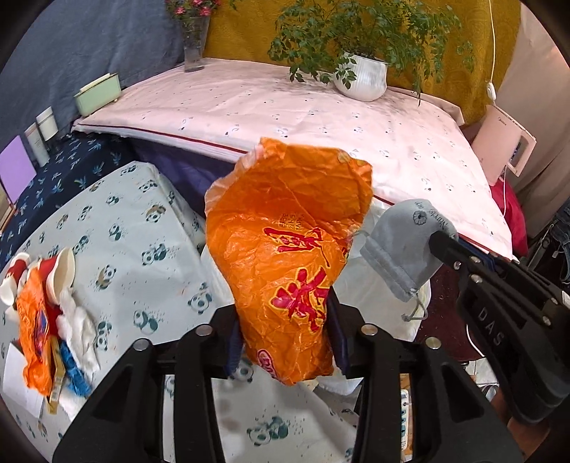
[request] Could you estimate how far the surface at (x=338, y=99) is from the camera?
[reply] 0.51 m
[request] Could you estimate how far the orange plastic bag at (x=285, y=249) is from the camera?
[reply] 0.10 m
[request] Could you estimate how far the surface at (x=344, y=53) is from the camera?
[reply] 0.43 m
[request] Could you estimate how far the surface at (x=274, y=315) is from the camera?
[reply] 0.08 m
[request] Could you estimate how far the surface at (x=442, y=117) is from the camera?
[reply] 0.56 m
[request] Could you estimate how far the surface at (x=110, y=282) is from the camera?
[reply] 0.20 m
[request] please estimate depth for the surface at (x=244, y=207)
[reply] 0.11 m
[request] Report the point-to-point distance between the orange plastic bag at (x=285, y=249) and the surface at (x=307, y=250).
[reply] 0.01 m
